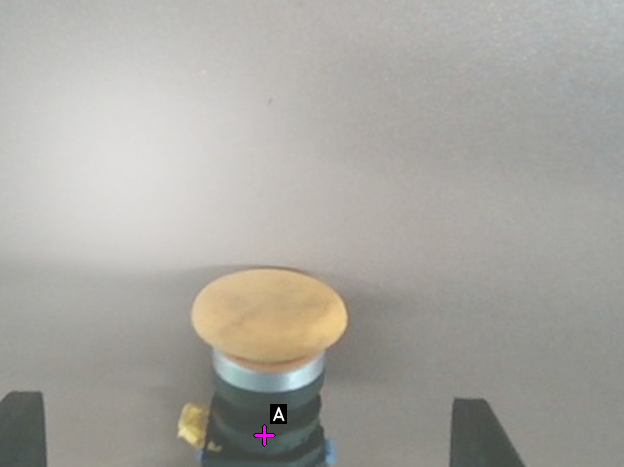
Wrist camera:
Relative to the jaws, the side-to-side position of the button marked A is 3mm right.
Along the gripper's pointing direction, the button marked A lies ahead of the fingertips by 9mm.
